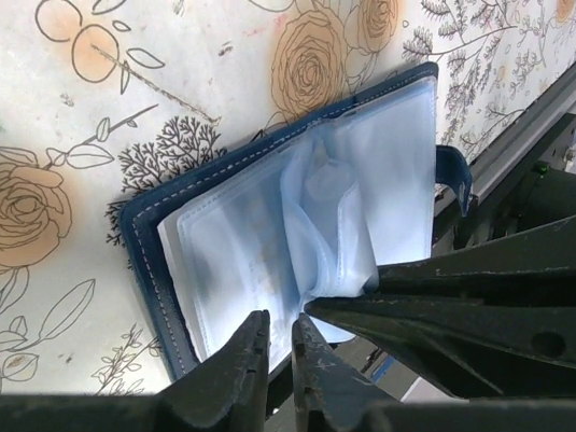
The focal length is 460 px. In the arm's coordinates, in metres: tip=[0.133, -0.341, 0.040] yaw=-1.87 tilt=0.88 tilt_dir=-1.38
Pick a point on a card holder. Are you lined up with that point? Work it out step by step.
Card holder: pixel (290, 221)
Spot straight below the gripper: (240, 300)
Gap right in the picture: about 0.021 m
Gap up in the picture: about 0.024 m
Picture right, in the arm's axes = (cos(yaw), sin(yaw)) = (cos(-1.87), sin(-1.87)) = (-0.295, -0.956)
Picture up, in the arm's axes = (-sin(yaw), cos(yaw)) = (0.956, -0.295)
Move = gap right * picture right + gap up * picture up = 0.021 * (-0.295, -0.956) + 0.024 * (0.956, -0.295) = (0.017, -0.027) m
Goal = tip + move = (0.133, -0.341) + (0.017, -0.027) = (0.150, -0.368) m
Distance to move = sqrt(0.017^2 + (-0.027)^2) = 0.032 m
Lined up (within 0.02 m)? 0.032 >= 0.02, so no
